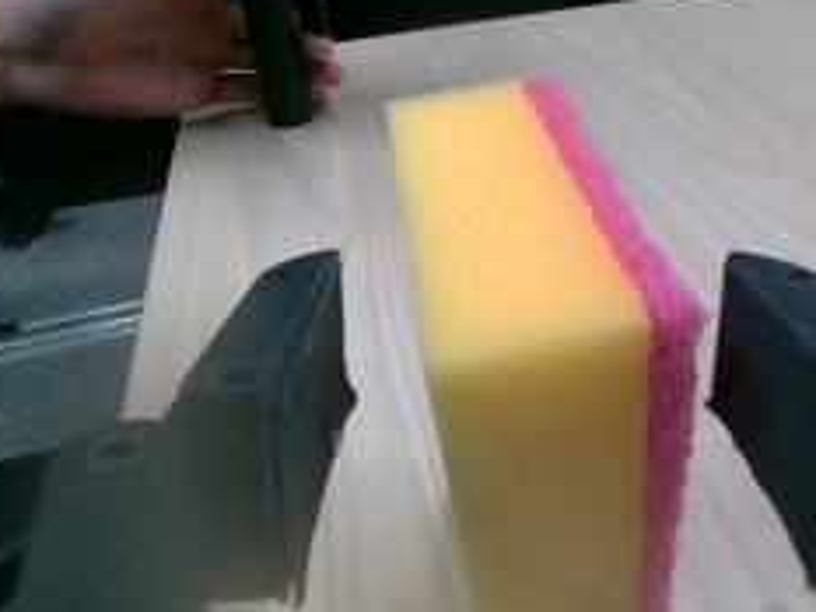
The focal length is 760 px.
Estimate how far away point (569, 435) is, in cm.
8.8
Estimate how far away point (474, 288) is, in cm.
8.9
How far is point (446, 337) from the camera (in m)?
0.084
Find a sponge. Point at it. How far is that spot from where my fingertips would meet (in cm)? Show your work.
Where the fingertips would meet: at (524, 305), depth: about 11.2 cm
Sponge: at (562, 316), depth: about 8.4 cm
Ahead = object depth - fingertip depth = 8.4 - 11.2 = -2.8 cm
Right of the fingertips: about 0.2 cm
Down from the fingertips: about 0.0 cm
Straight-line distance = sqrt(ahead^2 + right^2 + down^2) = sqrt((-2.8)^2 + 0.2^2 + 0.0^2) = 2.8 cm
